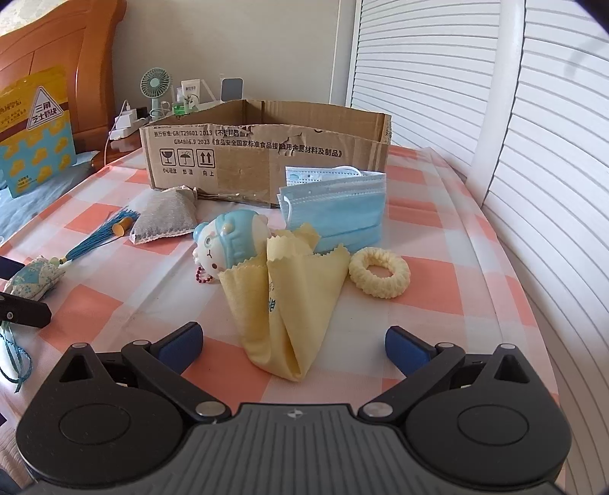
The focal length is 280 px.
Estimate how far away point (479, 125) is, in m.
0.36
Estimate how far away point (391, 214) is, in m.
0.27
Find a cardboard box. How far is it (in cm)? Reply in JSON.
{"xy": [233, 150], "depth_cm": 23.8}
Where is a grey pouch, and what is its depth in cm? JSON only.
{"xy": [168, 215], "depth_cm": 22.2}
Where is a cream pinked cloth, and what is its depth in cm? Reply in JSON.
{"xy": [282, 294], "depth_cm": 13.7}
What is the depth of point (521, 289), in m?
0.18
